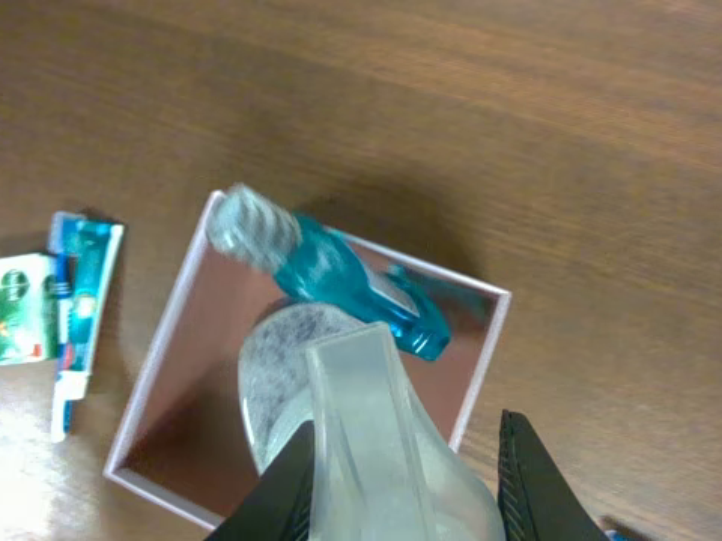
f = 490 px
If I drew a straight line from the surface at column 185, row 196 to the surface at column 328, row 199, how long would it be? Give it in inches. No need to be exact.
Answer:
5
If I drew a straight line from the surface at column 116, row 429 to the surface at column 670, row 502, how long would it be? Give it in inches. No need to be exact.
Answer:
17
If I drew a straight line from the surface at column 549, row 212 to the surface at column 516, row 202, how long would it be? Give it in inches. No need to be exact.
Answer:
1
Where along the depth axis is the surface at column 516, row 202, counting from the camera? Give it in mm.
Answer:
367
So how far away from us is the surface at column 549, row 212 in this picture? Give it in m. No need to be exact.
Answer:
0.36
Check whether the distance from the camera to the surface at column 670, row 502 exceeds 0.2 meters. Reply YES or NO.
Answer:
YES
